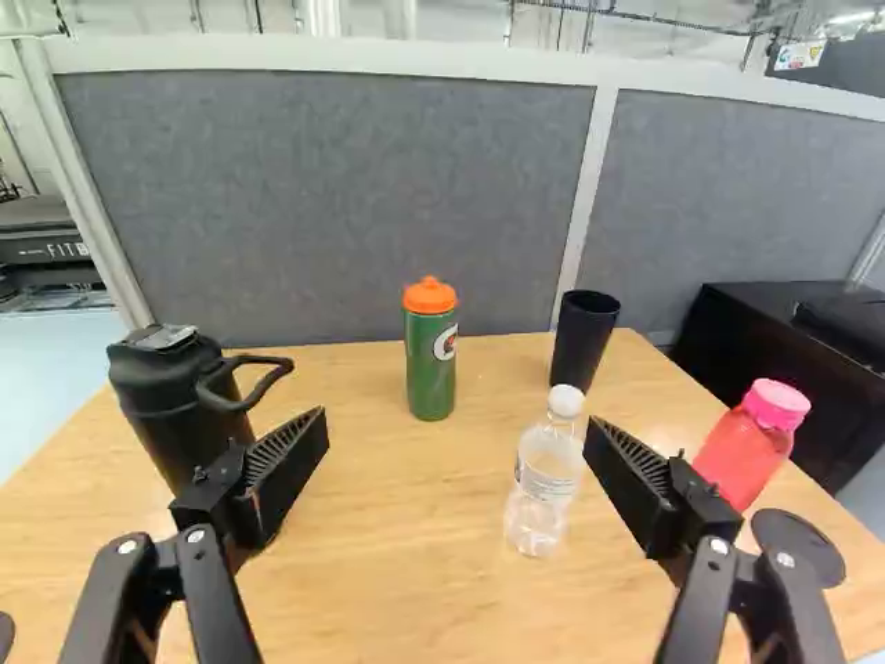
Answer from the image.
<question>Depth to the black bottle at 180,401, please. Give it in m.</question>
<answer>0.235 meters</answer>
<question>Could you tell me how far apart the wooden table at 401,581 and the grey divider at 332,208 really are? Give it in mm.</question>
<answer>578 millimeters</answer>
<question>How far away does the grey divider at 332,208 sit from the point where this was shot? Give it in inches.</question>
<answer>23.4 inches</answer>
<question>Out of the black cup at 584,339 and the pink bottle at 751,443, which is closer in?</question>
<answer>The pink bottle</answer>
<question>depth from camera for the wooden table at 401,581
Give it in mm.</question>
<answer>333 millimeters</answer>
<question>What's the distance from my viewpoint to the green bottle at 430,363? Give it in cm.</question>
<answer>46.1 centimeters</answer>
